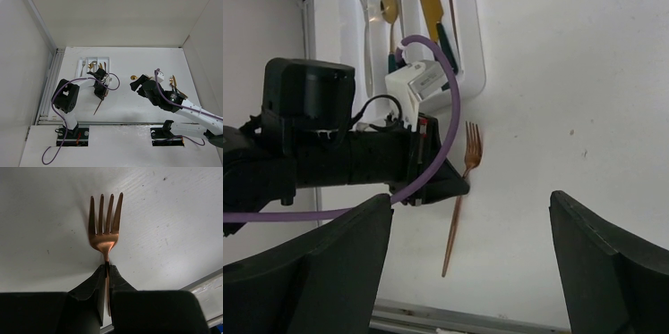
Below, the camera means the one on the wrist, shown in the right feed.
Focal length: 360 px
The Euclidean distance from the gripper fingertips to the tray at (474, 45) is 0.34 m.
